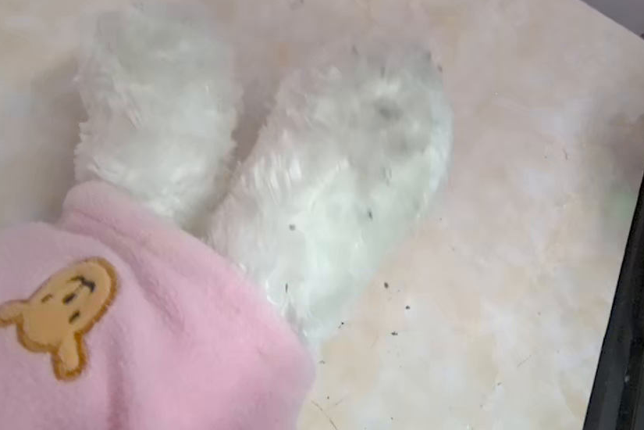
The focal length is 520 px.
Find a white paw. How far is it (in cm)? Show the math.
Position in the image: (161, 91)
Edges: (80, 93), (236, 119)
Size in pixels = sqrt((236 - 80)**2 + (119 - 93)**2) = 158 px
True size ~ 6.6 cm
Depth = focal length * true size / size in pixels = 520 * 6.6 / 158 = 21.7 cm
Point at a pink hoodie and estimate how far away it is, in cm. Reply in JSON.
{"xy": [94, 349], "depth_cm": 15.0}
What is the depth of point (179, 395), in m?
0.157
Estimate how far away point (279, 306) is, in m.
0.185
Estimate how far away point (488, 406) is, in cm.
26.8
